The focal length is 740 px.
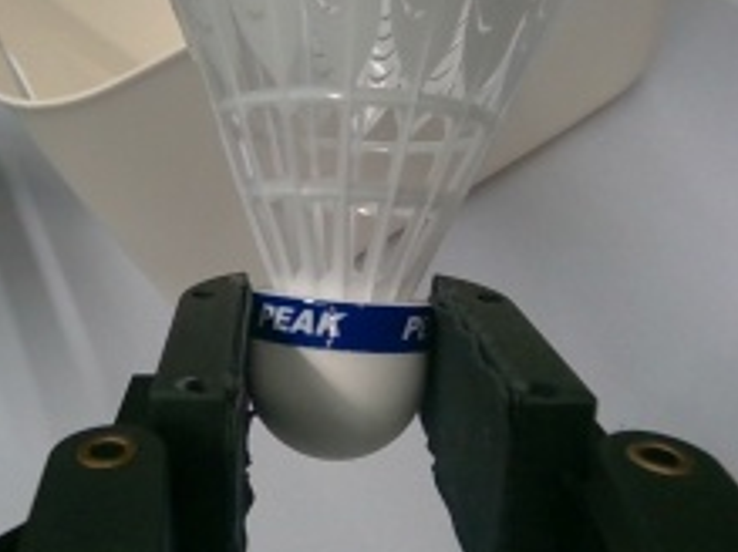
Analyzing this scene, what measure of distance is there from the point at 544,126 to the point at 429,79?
0.846 feet

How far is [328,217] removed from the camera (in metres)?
0.076

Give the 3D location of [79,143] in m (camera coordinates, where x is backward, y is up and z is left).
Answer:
(-0.197, 0.038, 0.081)

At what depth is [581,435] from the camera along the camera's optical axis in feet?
0.240

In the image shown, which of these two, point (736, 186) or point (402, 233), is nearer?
point (402, 233)

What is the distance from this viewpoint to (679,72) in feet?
1.143

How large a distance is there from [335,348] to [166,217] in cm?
16.8

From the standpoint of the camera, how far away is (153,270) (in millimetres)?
262

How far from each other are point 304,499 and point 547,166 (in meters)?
0.176

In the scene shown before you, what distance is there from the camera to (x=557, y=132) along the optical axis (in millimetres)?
328

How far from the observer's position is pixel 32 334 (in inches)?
12.93

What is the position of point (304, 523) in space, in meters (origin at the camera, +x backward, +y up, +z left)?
(-0.266, -0.090, 0.024)

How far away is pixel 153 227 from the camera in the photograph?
0.783 ft

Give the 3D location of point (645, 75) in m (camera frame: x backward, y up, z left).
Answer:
(-0.350, 0.090, -0.122)

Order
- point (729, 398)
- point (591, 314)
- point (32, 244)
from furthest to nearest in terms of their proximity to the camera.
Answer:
1. point (32, 244)
2. point (591, 314)
3. point (729, 398)

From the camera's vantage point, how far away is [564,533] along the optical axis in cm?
7.5

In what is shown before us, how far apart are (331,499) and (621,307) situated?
0.430 ft

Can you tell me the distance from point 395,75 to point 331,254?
0.76 inches

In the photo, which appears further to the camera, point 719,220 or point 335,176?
point 719,220

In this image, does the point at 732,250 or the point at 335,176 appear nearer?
the point at 335,176

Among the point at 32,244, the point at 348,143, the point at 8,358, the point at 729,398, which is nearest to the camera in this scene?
the point at 348,143

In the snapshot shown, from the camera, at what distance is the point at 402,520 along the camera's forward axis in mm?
262

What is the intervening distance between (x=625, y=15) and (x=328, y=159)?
0.256 meters
